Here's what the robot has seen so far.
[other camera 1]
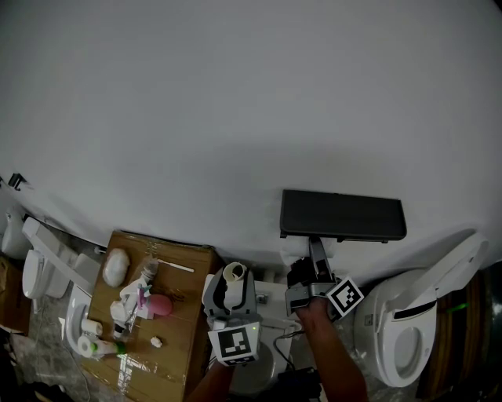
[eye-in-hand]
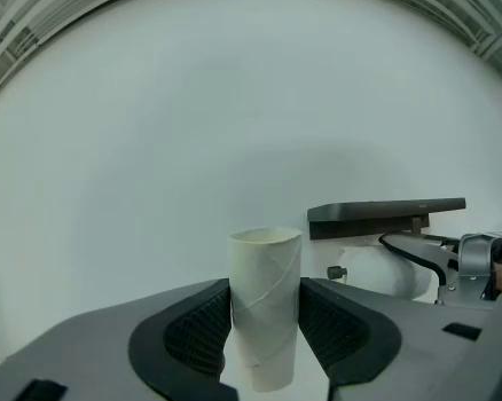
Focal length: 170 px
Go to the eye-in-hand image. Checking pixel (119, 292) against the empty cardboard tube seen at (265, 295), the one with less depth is the empty cardboard tube seen at (265, 295).
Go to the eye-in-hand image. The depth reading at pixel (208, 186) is 0.279 meters.
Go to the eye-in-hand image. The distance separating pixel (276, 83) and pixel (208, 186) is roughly 0.257 meters.
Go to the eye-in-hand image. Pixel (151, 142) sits 0.300 meters from the camera.
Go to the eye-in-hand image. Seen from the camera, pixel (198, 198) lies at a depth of 0.276 meters.
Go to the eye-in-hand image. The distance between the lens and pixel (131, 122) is 0.314 meters.
